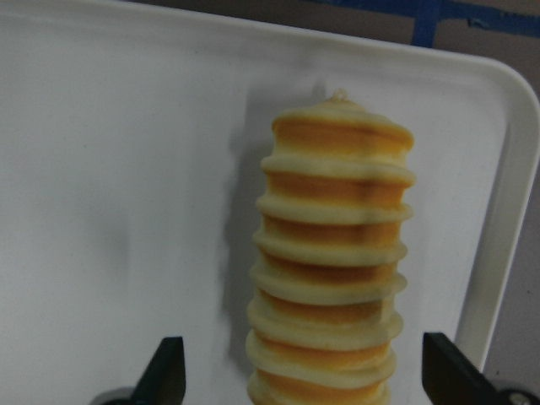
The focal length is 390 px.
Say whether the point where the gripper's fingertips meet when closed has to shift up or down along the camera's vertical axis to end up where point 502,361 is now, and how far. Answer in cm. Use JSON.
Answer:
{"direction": "down", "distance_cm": 2.4}

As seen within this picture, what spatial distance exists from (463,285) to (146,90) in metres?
0.179

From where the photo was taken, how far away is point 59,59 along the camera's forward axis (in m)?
0.176

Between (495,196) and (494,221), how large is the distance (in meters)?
0.012

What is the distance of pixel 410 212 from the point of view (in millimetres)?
165

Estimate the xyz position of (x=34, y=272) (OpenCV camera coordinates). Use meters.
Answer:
(-0.120, 0.036, 0.193)

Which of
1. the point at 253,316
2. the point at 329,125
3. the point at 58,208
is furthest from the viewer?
the point at 58,208

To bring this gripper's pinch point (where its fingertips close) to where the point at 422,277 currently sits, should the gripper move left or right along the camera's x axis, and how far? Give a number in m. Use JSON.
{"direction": "right", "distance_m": 0.062}

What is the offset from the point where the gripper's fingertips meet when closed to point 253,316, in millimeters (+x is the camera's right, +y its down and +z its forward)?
(-20, -10, 8)

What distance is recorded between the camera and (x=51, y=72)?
177 millimetres

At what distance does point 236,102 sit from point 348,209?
0.243 feet

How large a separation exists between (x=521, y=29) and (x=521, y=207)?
81 mm

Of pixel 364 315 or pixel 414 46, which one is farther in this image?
pixel 414 46

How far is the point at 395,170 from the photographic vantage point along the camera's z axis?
0.491 ft

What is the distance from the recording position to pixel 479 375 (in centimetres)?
11.4

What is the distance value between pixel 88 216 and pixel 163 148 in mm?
50

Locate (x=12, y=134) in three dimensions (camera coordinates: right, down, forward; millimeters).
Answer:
(-123, -31, 182)

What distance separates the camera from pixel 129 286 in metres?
0.194

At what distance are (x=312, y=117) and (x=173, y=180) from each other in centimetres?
7.6

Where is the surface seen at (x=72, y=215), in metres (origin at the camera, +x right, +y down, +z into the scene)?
(-0.098, 0.008, 0.188)

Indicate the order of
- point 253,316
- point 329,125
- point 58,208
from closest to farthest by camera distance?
point 329,125
point 253,316
point 58,208

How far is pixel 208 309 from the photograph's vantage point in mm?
196

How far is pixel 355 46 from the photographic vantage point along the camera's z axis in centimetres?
16.8

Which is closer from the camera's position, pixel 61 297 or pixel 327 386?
pixel 327 386

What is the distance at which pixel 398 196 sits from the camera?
0.508 ft

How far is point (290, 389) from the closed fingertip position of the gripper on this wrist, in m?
0.019
